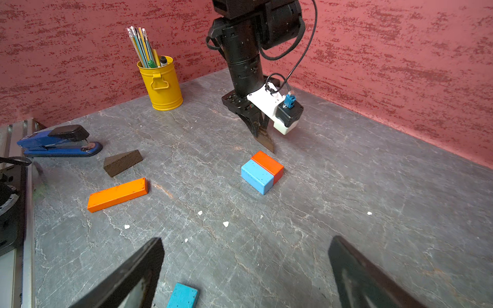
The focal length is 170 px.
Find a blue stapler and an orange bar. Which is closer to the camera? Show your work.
Blue stapler: pixel (60, 142), depth: about 37.3 cm
Orange bar: pixel (113, 196), depth: about 30.0 cm
Comparison: 30.0 < 37.3
Answer: orange bar
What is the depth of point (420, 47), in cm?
37.2
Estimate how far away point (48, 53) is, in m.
0.450
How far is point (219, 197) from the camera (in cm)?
31.4
